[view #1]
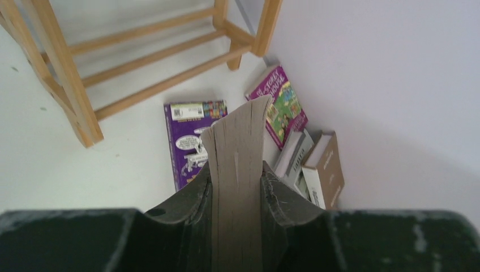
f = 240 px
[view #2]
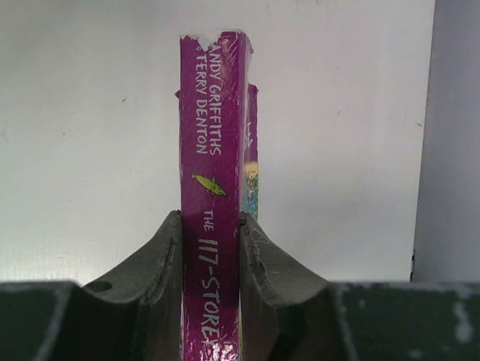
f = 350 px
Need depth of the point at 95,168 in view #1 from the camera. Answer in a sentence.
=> The distance between the camera and the point at 95,168 in view #1 comes out to 390 mm.
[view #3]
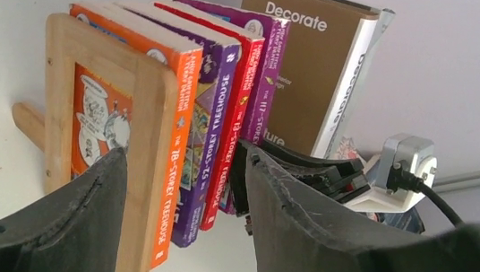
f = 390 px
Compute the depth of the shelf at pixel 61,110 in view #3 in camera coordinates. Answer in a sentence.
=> The shelf at pixel 61,110 in view #3 sits 319 mm from the camera.
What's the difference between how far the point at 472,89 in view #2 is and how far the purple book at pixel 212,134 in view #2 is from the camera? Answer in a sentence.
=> How much farther the point at 472,89 in view #2 is than the purple book at pixel 212,134 in view #2 from the camera: 423 mm.
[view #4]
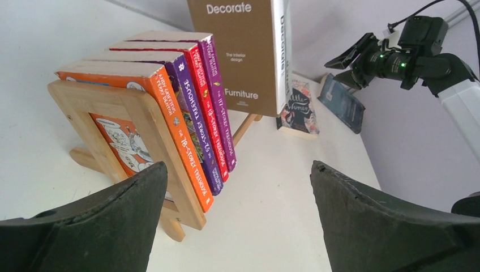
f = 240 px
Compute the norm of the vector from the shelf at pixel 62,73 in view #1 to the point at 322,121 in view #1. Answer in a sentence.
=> The point at 322,121 in view #1 lies at a distance from the shelf at pixel 62,73 in view #1 of about 629 mm.
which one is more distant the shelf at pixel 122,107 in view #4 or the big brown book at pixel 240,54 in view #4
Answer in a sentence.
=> When the shelf at pixel 122,107 in view #4 and the big brown book at pixel 240,54 in view #4 are compared by camera distance, the farther is the big brown book.
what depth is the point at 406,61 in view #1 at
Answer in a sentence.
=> The distance between the camera and the point at 406,61 in view #1 comes out to 478 mm.
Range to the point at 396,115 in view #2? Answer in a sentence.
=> By my estimate, the point at 396,115 in view #2 is 534 mm from the camera.
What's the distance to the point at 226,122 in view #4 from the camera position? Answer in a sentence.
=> The depth of the point at 226,122 in view #4 is 331 mm.
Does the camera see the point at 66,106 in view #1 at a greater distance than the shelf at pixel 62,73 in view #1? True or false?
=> true
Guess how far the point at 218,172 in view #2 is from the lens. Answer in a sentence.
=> The range from the camera to the point at 218,172 in view #2 is 128 mm.
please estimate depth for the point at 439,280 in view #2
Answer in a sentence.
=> The camera is separated from the point at 439,280 in view #2 by 604 mm.
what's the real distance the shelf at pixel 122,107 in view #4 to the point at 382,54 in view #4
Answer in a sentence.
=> The straight-line distance between the shelf at pixel 122,107 in view #4 and the point at 382,54 in view #4 is 534 mm.
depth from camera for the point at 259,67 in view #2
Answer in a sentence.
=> The scene depth at the point at 259,67 in view #2 is 427 mm.
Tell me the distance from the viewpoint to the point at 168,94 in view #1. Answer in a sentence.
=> From where the picture was taken, the point at 168,94 in view #1 is about 474 mm away.
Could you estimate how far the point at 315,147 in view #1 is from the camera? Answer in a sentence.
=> The scene depth at the point at 315,147 in view #1 is 677 mm.
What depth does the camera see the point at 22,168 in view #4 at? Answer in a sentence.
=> The point at 22,168 in view #4 lies at roughly 329 mm from the camera.
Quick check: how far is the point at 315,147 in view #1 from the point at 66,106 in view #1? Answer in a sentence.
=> Going straight from the point at 315,147 in view #1 to the point at 66,106 in view #1 covers 570 mm.
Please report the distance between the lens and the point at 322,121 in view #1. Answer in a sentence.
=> The distance from the camera to the point at 322,121 in view #1 is 706 mm.
